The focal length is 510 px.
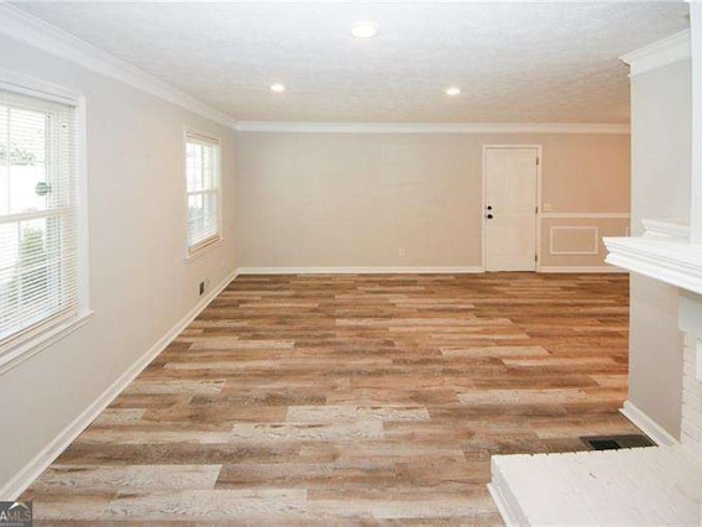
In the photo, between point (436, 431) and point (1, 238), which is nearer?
point (1, 238)

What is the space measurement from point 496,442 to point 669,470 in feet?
2.82

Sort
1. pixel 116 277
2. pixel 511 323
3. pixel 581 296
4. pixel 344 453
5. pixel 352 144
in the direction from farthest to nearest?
pixel 352 144, pixel 581 296, pixel 511 323, pixel 116 277, pixel 344 453

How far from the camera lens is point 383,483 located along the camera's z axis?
2510mm

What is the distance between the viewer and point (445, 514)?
2.27 m

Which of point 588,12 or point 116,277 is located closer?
point 588,12

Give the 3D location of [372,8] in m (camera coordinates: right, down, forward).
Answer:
(0.11, -1.29, 2.56)

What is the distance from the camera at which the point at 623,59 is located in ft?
11.1

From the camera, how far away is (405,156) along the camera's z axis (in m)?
7.98

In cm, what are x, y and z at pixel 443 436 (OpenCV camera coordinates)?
(54, 101, 298)

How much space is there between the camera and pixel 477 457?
2750 millimetres

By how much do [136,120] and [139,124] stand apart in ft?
0.17

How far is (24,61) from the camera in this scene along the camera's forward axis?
2.57 meters

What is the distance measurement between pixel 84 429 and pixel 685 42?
413 cm

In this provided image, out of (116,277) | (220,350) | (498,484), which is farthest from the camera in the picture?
(220,350)

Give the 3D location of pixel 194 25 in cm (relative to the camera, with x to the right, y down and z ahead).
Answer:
(-87, -132, 281)

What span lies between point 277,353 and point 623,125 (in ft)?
21.7

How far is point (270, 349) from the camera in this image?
179 inches

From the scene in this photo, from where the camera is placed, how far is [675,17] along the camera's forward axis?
264 centimetres

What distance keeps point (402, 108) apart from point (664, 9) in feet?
12.1

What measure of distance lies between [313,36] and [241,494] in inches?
101

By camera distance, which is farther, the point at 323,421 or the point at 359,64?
the point at 359,64

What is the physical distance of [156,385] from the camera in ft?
12.3
